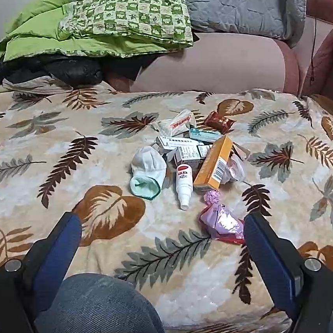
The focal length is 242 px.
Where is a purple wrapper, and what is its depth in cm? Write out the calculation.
Pixel: (222, 219)
Opposite edges: (206, 231), (230, 212)
Size in the image = √((230 − 206)² + (231 − 212)²) = 31 px
True size ≈ 4.5 cm
Depth = focal length × true size ÷ size in the image = 242 × 4.5 ÷ 31 = 35.1 cm
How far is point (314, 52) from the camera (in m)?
0.83
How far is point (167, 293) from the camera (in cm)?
28.8
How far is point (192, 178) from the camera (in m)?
0.44
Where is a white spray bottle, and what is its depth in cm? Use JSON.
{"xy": [183, 181], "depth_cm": 42.1}
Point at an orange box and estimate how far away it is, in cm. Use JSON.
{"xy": [213, 163], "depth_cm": 42.0}
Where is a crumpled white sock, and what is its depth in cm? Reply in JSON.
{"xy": [147, 169], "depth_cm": 43.6}
